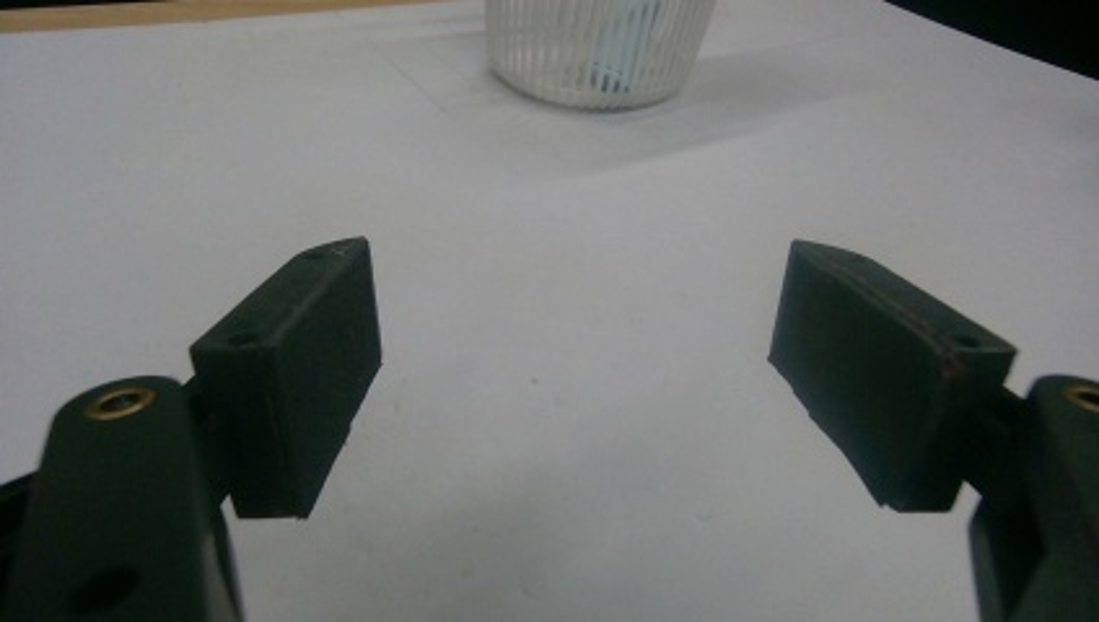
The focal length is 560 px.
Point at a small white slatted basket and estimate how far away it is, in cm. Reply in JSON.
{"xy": [600, 55], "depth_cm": 28.5}
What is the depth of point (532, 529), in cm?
14.0
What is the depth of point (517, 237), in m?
0.22
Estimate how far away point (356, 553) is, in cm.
13.1
